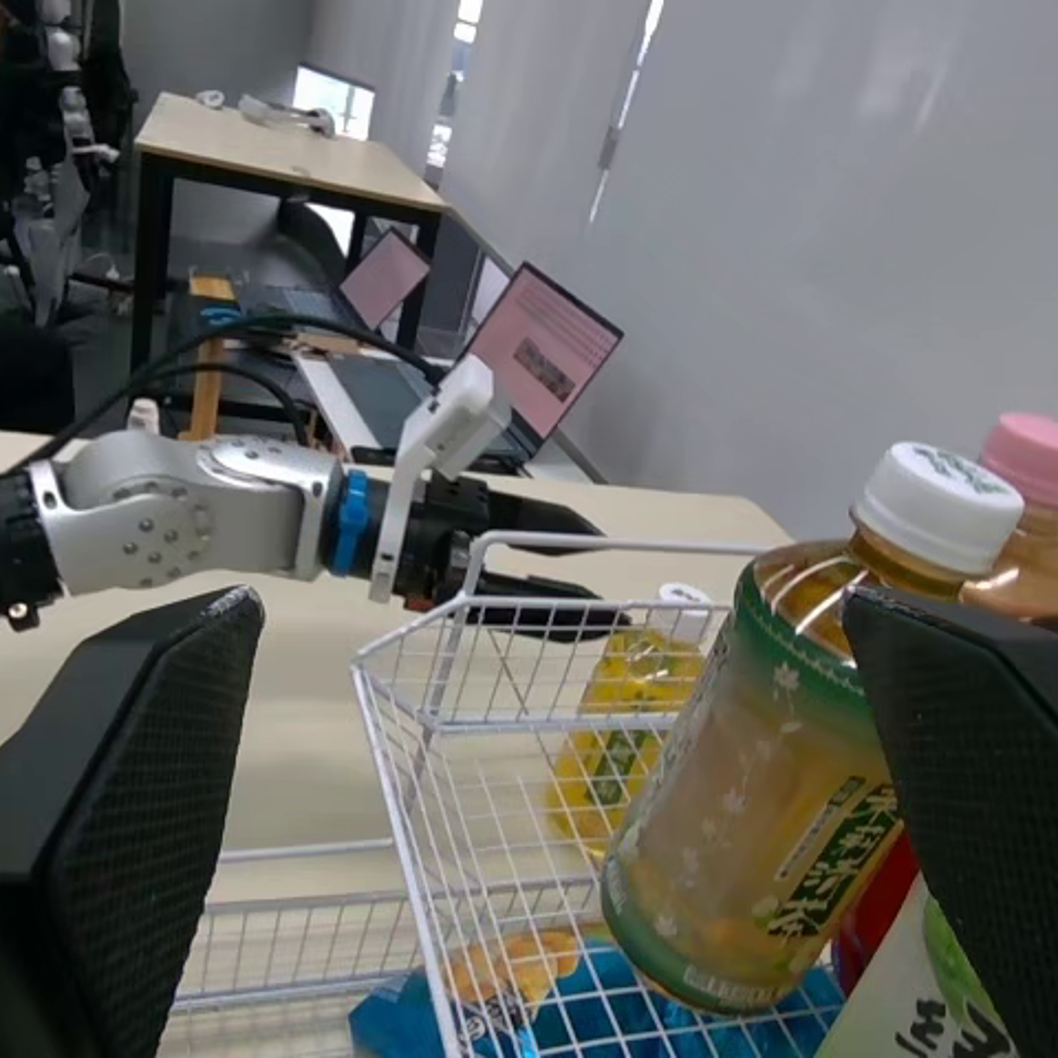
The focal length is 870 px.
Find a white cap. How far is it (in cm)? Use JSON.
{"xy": [931, 501], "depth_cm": 17.2}
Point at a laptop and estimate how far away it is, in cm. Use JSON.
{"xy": [543, 340], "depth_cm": 120.1}
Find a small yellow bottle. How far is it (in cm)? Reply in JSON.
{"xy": [651, 666], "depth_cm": 42.9}
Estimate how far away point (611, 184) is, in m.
1.296
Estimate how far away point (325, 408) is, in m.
1.135
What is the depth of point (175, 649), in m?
0.077
